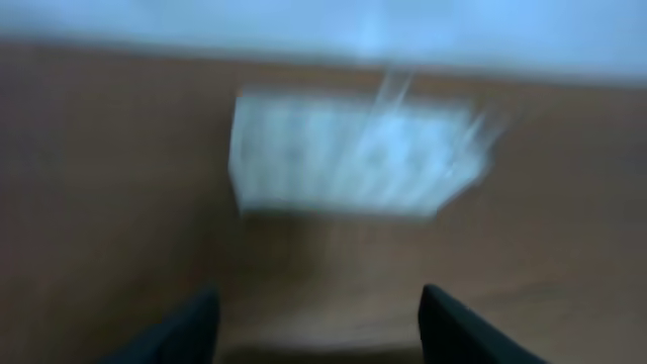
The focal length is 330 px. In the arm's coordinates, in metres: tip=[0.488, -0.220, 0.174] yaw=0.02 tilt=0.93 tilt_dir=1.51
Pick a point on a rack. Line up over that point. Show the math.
Rack: at (353, 152)
Spot straight below the gripper: (291, 328)
Gap right in the image: about 0.031 m
Gap up in the image: about 0.110 m
Image right, in the arm's axes = (cos(yaw), sin(yaw)) = (cos(0.02), sin(0.02)) = (1.000, 0.020)
Image up, in the arm's axes = (-sin(yaw), cos(yaw)) = (-0.020, 1.000)
Move = gap right * image right + gap up * image up = 0.031 * (1.000, 0.020) + 0.110 * (-0.020, 1.000) = (0.029, 0.111) m
New position = tip + move = (0.488, -0.220) + (0.029, 0.111) = (0.517, -0.109) m
Length of the move = sqrt(0.029^2 + 0.111^2) = 0.115 m
Lined up before moving (within 0.02 m)? 0.115 >= 0.02, so no
